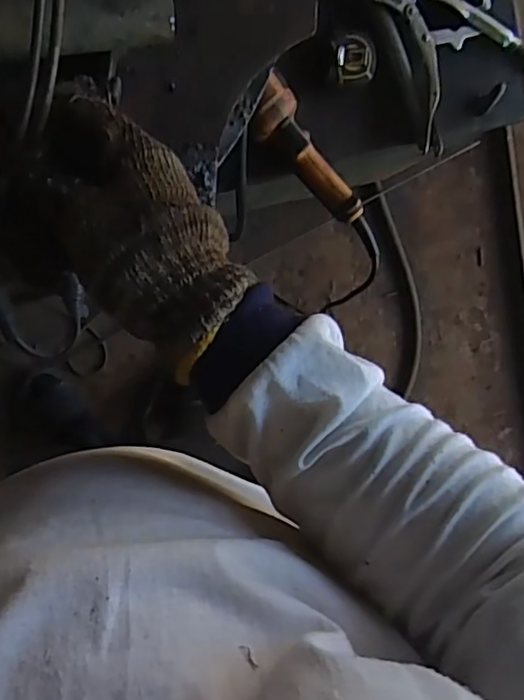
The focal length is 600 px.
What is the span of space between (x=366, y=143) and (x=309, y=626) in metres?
0.61

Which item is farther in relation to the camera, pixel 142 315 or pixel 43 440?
pixel 43 440

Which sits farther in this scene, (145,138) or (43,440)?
(43,440)

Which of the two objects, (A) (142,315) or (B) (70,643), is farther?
(A) (142,315)

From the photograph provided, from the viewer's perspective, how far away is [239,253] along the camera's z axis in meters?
1.22

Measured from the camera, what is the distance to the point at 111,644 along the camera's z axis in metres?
0.21

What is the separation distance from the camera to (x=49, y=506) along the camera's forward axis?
10.75 inches

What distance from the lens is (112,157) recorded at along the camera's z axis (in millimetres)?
296

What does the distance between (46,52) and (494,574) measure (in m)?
0.32

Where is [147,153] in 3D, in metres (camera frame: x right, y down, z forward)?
(-0.058, -0.098, 0.302)

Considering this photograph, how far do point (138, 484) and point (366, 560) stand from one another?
0.12 metres

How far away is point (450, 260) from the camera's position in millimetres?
1313

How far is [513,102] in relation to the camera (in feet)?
2.37

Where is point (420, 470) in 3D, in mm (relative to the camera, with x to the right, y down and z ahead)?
(74, 57, 284)

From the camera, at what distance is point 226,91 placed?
1.251 feet

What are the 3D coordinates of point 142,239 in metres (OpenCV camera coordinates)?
(-0.057, -0.052, 0.282)

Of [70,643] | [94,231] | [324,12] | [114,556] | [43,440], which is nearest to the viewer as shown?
[70,643]

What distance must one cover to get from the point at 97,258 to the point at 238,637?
0.18 meters

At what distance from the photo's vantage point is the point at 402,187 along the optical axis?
4.122 feet

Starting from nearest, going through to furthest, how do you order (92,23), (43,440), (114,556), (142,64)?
(114,556) < (92,23) < (142,64) < (43,440)

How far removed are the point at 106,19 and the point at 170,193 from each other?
0.11m

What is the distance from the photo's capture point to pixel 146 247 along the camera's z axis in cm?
28.2

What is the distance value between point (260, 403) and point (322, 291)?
3.271 feet
